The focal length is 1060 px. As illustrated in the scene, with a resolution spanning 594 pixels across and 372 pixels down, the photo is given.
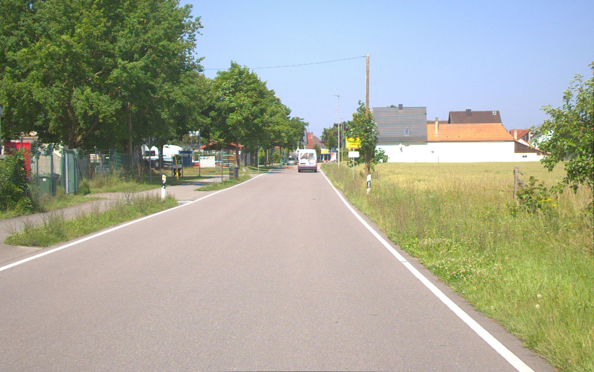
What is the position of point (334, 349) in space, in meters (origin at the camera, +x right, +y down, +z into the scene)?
(0.32, 1.36, 8.73)

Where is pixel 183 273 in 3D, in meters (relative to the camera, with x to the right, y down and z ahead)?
(-1.51, 1.24, 14.40)

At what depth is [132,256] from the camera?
16.9 meters

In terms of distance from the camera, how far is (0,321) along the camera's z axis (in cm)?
1005

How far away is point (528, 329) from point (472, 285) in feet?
10.6

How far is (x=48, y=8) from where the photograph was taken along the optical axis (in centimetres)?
6018

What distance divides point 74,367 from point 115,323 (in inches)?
85.6

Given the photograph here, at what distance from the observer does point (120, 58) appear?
58.5 meters

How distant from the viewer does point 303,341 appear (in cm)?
902

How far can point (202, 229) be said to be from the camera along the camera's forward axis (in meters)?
23.3

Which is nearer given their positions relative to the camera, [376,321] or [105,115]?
[376,321]

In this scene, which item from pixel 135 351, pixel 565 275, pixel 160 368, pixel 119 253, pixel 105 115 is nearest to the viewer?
pixel 160 368

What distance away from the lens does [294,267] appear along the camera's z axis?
50.4 feet

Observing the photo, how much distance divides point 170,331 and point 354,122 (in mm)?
51711

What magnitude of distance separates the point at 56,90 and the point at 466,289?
4649 cm

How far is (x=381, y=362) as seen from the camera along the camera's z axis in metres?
8.21

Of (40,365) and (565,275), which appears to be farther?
(565,275)

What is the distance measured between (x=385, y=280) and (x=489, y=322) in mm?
3784

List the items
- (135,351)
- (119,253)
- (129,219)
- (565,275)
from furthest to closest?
(129,219) → (119,253) → (565,275) → (135,351)

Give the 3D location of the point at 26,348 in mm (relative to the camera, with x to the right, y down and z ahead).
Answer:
(-2190, 1344, 8637)

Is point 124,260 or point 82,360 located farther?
point 124,260

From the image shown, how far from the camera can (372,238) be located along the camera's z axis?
21.0 m

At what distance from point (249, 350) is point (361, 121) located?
52.7 meters
